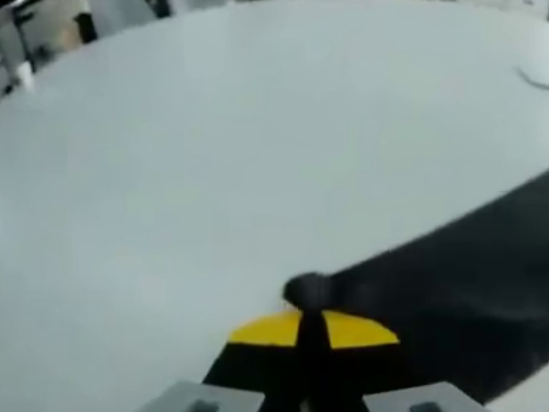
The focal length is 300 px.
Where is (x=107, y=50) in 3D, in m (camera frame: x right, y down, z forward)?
(-0.538, -0.466, 0.754)

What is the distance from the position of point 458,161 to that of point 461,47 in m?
0.291

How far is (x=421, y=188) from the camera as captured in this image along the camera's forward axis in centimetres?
17.6

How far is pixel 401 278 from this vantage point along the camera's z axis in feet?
0.443

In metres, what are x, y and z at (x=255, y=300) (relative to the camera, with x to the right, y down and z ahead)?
(-0.010, 0.047, 0.147)

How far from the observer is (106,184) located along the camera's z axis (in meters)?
0.239

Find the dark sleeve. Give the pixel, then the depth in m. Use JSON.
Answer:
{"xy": [514, 278], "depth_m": 0.116}

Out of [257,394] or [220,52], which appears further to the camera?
[220,52]

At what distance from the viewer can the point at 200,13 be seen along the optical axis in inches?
32.22

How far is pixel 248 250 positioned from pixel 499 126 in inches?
9.16

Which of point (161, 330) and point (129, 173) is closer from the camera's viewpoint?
point (161, 330)

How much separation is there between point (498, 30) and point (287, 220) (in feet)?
1.994

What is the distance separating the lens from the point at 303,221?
176mm

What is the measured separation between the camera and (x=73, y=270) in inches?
7.03

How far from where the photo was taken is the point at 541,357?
0.282ft

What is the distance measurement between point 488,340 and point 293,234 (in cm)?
11.7

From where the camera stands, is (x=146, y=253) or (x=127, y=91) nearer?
(x=146, y=253)

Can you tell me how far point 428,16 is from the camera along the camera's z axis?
482 millimetres
